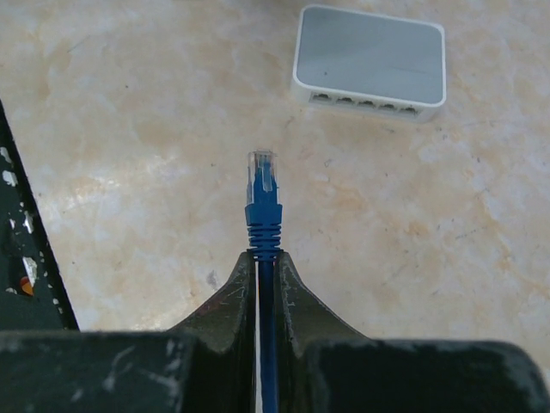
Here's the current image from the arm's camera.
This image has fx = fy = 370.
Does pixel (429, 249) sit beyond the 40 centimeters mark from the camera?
No.

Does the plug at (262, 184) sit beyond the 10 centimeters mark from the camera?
Yes.

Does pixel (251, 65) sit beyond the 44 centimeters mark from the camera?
No.

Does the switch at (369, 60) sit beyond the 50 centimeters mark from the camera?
No.

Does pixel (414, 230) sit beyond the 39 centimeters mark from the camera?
No.

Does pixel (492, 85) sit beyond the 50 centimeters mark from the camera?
No.

